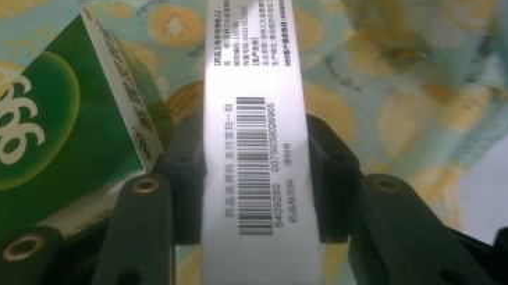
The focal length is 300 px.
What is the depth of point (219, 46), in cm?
9.1
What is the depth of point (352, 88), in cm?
25.3
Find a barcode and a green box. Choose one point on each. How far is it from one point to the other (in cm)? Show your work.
Barcode: pixel (252, 124), depth ≈ 8.1 cm
Green box: pixel (29, 153), depth ≈ 10.8 cm
Gap across the image ≈ 7.8 cm
Depth gap = 10.8 - 8.1 = 2.7 cm
Total distance = √(gap across the image² + depth gap²) = √(7.8² + 2.7²) = 8.3 cm
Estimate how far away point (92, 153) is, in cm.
10.5
